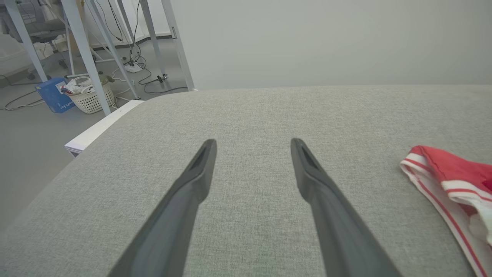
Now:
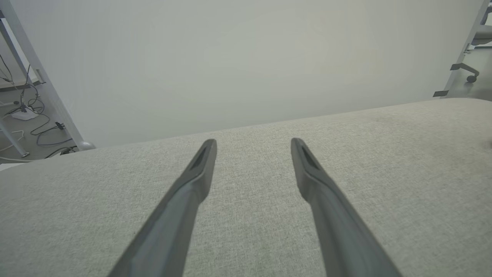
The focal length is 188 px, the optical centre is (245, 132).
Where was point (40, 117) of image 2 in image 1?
[143, 71]
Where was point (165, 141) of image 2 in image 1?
[274, 88]
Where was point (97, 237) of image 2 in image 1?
[253, 132]
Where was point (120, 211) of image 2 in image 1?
[262, 122]
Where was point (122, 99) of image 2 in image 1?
[229, 56]
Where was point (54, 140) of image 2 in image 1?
[156, 90]
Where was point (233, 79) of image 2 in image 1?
[328, 44]
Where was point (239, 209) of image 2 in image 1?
[347, 131]
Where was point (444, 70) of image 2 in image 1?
out of view
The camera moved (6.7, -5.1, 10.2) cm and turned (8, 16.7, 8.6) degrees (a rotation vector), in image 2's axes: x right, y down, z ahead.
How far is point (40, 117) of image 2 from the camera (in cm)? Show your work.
Same point in image 1: (143, 71)
Lens distortion: too large to triangulate
Depth ~ 133.0 cm
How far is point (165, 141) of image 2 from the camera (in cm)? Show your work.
Same point in image 1: (274, 88)
Lens distortion: small
Without the rotation = (274, 88) rotated by (-8, -16.7, -8.6) degrees = (214, 115)
Parallax in x = 214 - 165 = 49 px
Pixels from centre = 214 - 245 = -31 px
Depth = (focal length * move right - pixels from centre * move ahead) / parallax = (188 * 6.7 - (-31) * 10.2) / 49 = (1259.6 - (-316.2)) / 49 = 1575.8 / 49 = 32.2 cm
